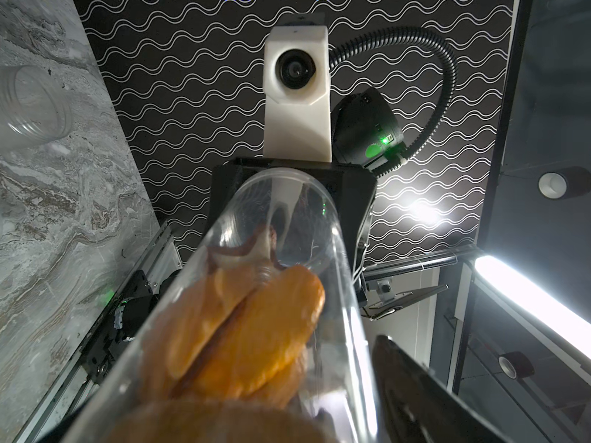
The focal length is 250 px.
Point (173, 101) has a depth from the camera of 21.8 inches.
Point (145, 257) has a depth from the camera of 21.1 inches.
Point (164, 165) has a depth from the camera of 23.8 inches.
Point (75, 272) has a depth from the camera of 13.7 inches.
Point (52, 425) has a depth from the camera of 11.3 inches.
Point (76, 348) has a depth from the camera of 13.1 inches.
